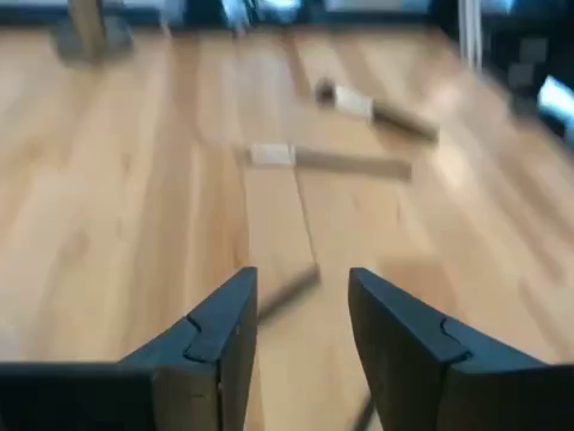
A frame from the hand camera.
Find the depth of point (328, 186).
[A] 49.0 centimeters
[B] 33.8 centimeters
[B] 33.8 centimeters

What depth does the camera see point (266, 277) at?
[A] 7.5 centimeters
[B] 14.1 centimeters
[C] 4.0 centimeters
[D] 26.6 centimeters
[D] 26.6 centimeters

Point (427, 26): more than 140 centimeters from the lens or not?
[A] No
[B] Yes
[A] No

